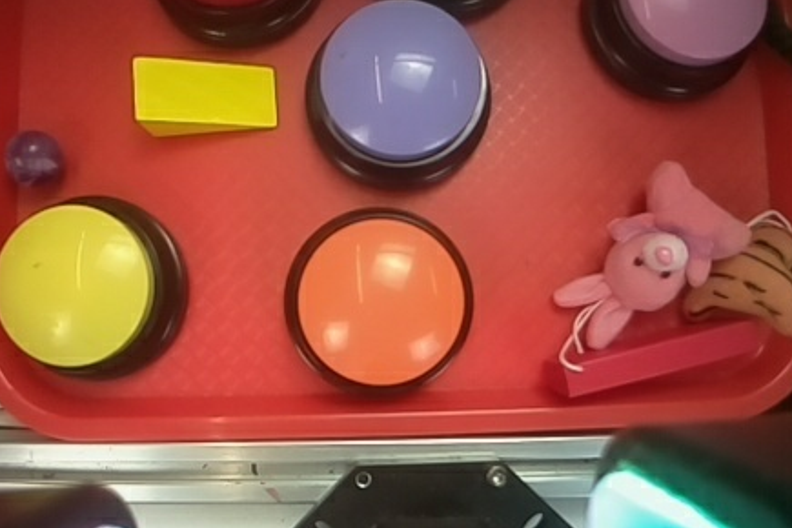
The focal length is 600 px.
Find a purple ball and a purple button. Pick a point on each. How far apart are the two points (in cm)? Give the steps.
Purple ball: pixel (35, 159), depth ≈ 27.2 cm
Purple button: pixel (403, 81), depth ≈ 25.7 cm
Gap across the image ≈ 17.2 cm
Depth gap = 27.2 − 25.7 = 1.5 cm
Distance = √(gap across the image² + depth gap²) = √(17.2² + 1.5²) = 17.3 cm
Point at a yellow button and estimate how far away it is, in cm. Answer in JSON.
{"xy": [73, 286], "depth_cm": 24.0}
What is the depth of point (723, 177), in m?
0.290
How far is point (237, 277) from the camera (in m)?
0.282
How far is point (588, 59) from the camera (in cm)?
29.2
